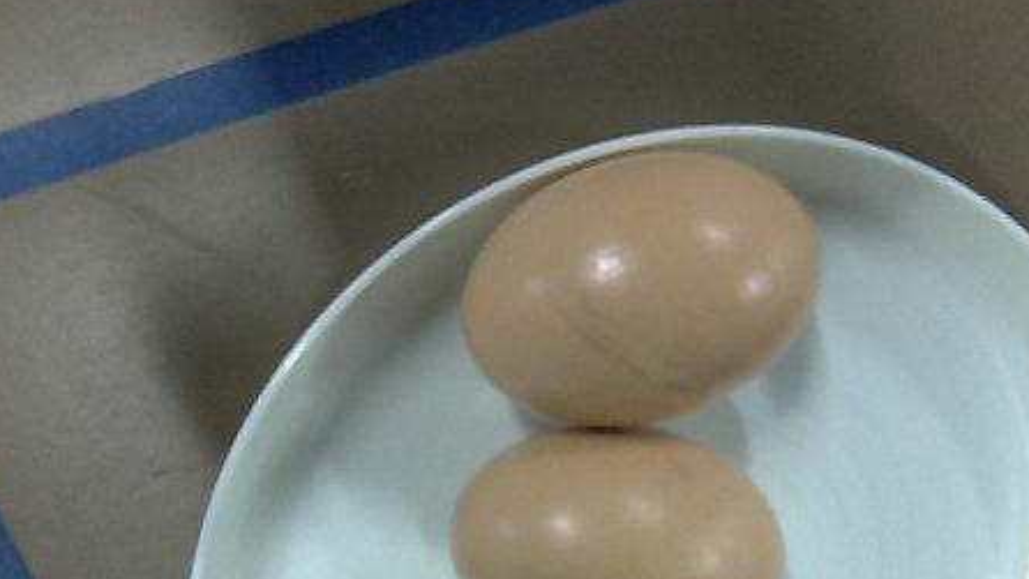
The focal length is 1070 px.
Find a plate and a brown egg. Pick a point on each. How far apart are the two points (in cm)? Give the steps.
Plate: at (940, 444), depth ≈ 21.8 cm
Brown egg: at (610, 547), depth ≈ 17.0 cm
Gap across the image ≈ 7.0 cm
Depth gap = 21.8 − 17.0 = 4.8 cm
Straight-line distance = √(gap across the image² + depth gap²) = √(7.0² + 4.8²) = 8.5 cm
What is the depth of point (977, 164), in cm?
21.0
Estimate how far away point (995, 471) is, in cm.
22.2
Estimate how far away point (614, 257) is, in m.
0.16
